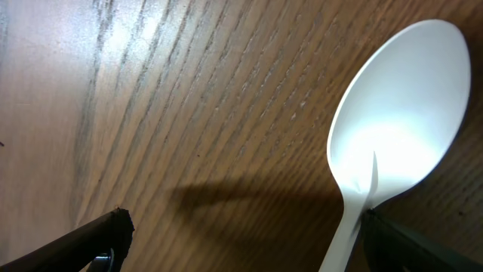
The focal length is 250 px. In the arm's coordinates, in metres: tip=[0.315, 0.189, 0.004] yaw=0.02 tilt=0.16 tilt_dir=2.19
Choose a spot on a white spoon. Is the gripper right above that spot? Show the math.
White spoon: pixel (400, 113)
Spot straight below the gripper: (245, 200)
Offset right in the image ~ 0.056 m
Offset up in the image ~ 0.043 m
Image right, in the arm's axes = (cos(yaw), sin(yaw)) = (cos(0.02), sin(0.02)) = (1.000, 0.020)
Image up, in the arm's axes = (-sin(yaw), cos(yaw)) = (-0.020, 1.000)
Move = offset right * image right + offset up * image up = 0.056 * (1.000, 0.020) + 0.043 * (-0.020, 1.000) = (0.055, 0.044) m
New position = tip + move = (0.315, 0.189) + (0.055, 0.044) = (0.370, 0.233) m
Length of the move = sqrt(0.055**2 + 0.044**2) = 0.070 m
Lined up (within 0.02 m)? 0.070 >= 0.02, so no
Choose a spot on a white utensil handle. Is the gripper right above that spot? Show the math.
White utensil handle: pixel (349, 230)
Spot straight below the gripper: (245, 200)
Offset right in the image ~ 0.045 m
Offset up in the image ~ -0.008 m
Image right, in the arm's axes = (cos(yaw), sin(yaw)) = (cos(0.02), sin(0.02)) = (1.000, 0.020)
Image up, in the arm's axes = (-sin(yaw), cos(yaw)) = (-0.020, 1.000)
Move = offset right * image right + offset up * image up = 0.045 * (1.000, 0.020) + (-0.008) * (-0.020, 1.000) = (0.045, -0.007) m
New position = tip + move = (0.315, 0.189) + (0.045, -0.007) = (0.360, 0.182) m
Length of the move = sqrt(0.045**2 + (-0.007)**2) = 0.046 m
Lined up (within 0.02 m)? 0.046 >= 0.02, so no
